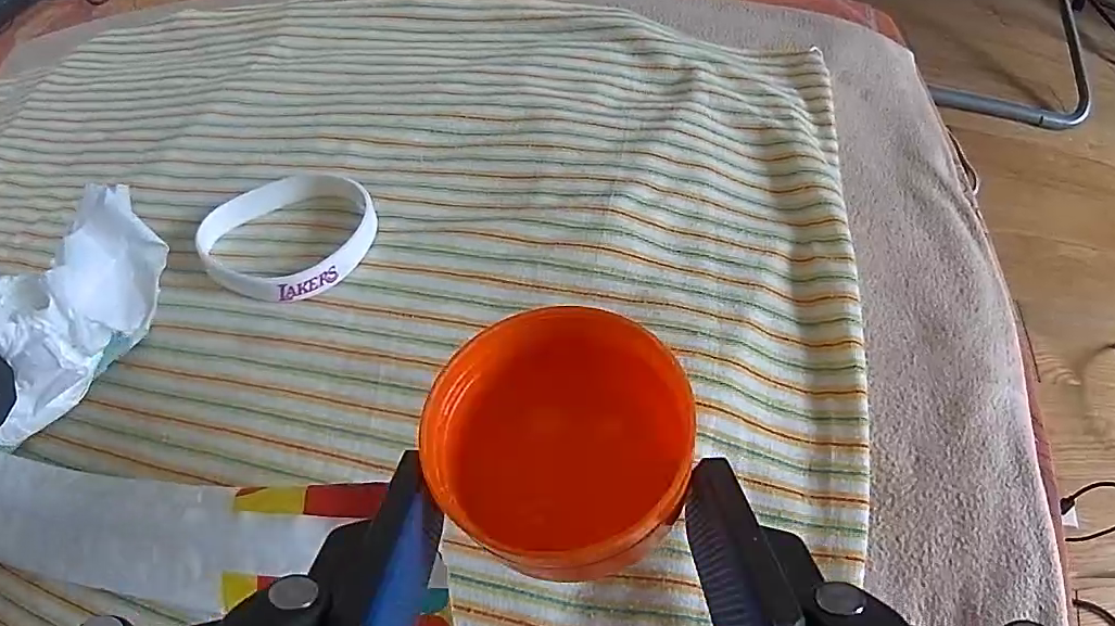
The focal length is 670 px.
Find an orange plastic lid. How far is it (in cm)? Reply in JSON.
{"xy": [561, 422], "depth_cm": 11.1}
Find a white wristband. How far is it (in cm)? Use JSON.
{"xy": [271, 197], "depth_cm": 24.3}
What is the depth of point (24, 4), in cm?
48.7
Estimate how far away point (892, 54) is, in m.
0.338
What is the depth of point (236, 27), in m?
0.338
